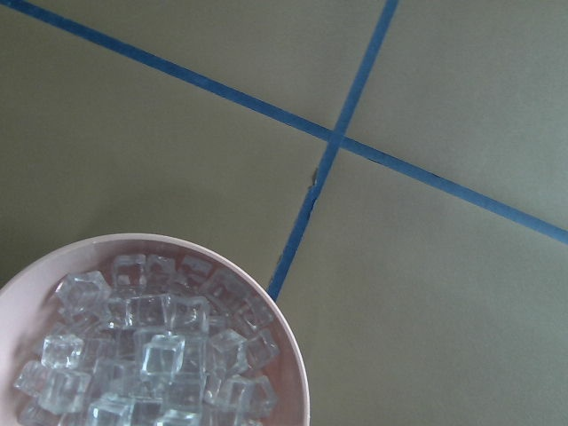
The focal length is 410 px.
In the real world, how wide is the ice at [62, 350]? Measure in cm. Reply in plain English. Close to 2.4 cm.
At what distance from the camera does the pink bowl at [28, 315] appear? Measure in cm. Reply in plain English. Approximately 26.9 cm.
The ice at [62, 350] is how far from the pink bowl at [28, 315]? Measure in cm. Reply in plain English. 3.2 cm
